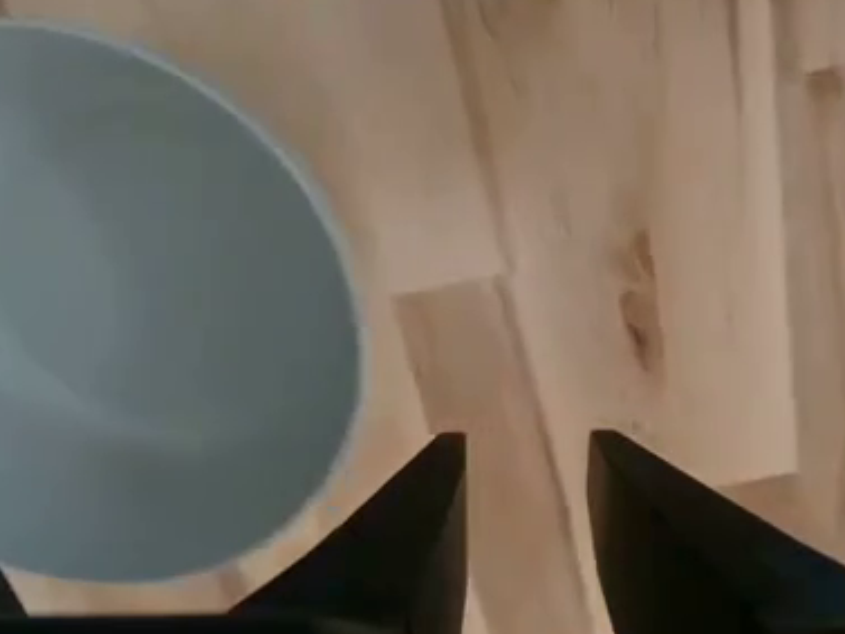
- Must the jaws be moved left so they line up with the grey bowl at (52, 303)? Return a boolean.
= True
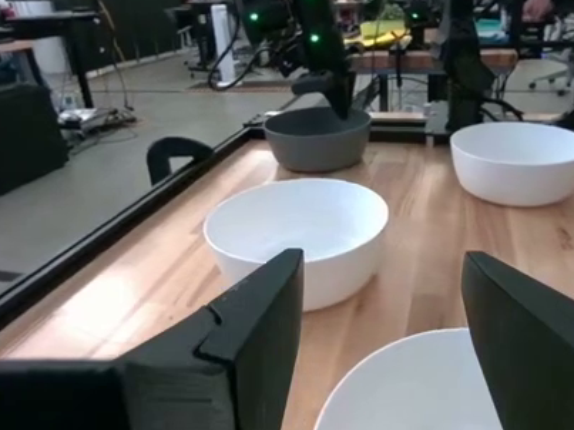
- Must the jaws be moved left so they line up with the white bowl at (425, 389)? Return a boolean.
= False
